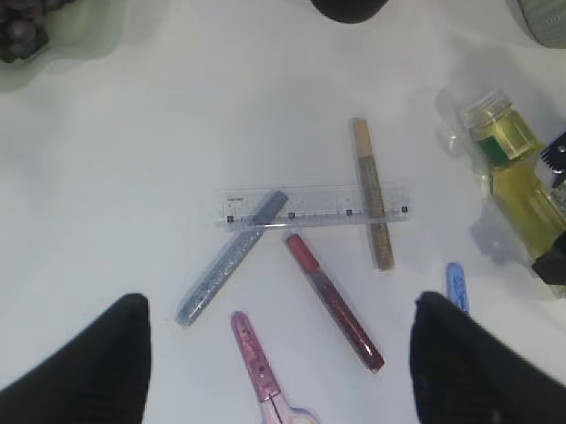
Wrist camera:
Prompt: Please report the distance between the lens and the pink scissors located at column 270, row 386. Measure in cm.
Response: 42.2 centimetres

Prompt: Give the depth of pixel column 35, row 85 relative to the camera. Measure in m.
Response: 0.402 metres

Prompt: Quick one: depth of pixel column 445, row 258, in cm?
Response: 47.4 centimetres

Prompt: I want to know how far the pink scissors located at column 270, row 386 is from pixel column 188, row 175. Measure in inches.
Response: 7.0 inches

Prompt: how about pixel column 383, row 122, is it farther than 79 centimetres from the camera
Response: Nope

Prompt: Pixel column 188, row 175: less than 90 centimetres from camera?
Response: Yep

